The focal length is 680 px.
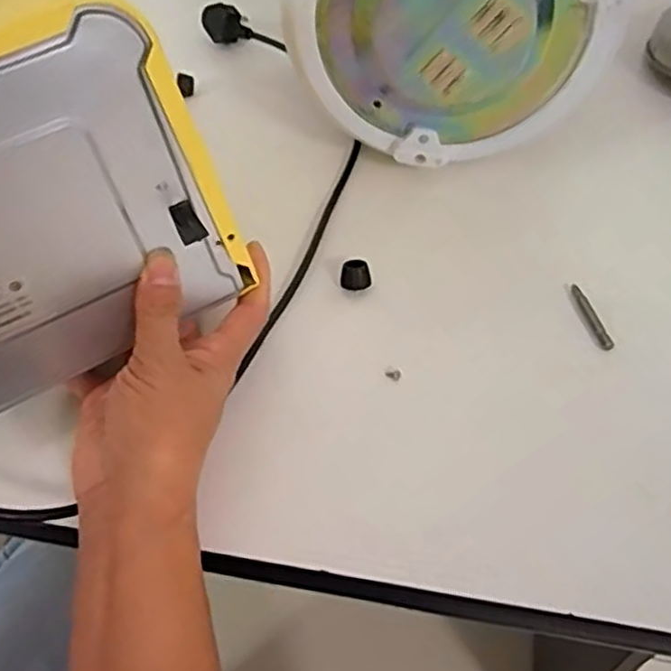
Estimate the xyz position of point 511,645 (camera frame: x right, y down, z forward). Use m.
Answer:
(0.261, 0.459, 1.013)

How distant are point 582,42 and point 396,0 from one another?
0.11 m

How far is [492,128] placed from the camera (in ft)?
1.50

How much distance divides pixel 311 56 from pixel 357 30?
1.44 inches

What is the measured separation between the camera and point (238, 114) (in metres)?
0.56

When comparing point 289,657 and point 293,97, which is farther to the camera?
point 289,657

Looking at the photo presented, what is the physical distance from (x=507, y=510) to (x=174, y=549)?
0.684 ft

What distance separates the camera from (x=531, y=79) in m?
0.43

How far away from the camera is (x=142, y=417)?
294mm

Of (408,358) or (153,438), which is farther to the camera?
(408,358)

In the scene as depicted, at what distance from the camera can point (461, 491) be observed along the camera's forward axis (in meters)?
0.42

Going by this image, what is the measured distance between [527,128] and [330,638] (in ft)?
2.99

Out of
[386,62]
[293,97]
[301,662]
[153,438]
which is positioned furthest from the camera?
[301,662]

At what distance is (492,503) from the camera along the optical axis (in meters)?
0.41

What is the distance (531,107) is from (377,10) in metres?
0.12

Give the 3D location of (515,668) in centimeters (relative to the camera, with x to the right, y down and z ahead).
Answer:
(26.3, 48.8, 100.0)

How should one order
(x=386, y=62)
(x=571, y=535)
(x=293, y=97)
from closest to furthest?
(x=571, y=535), (x=386, y=62), (x=293, y=97)

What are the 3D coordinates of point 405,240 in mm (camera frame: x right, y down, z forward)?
(47, -64, 462)

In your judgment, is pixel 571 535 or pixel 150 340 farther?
pixel 571 535

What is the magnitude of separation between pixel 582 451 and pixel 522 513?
0.165ft

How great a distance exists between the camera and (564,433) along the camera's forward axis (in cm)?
41.2

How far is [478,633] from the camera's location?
104.7 centimetres

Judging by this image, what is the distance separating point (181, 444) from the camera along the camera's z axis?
0.30m
